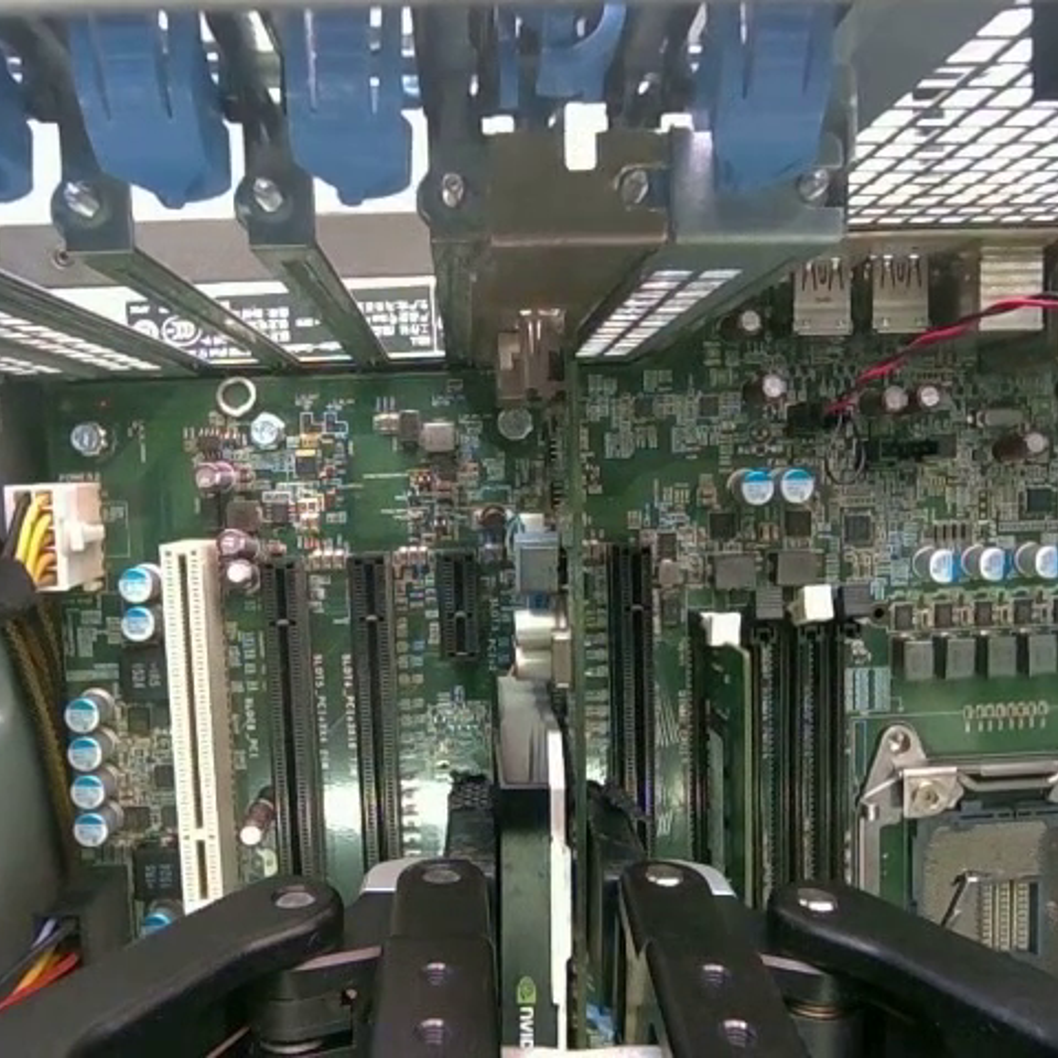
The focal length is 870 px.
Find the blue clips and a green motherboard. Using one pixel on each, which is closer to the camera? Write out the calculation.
Blue clips: at (347, 100), depth ≈ 8.2 cm
Green motherboard: at (851, 554), depth ≈ 21.1 cm
Compare the depths: 8.2 < 21.1
Answer: blue clips
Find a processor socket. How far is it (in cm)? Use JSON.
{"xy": [1006, 827], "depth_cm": 21.6}
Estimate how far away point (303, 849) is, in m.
0.21
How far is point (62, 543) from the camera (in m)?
0.18
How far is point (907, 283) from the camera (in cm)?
19.1
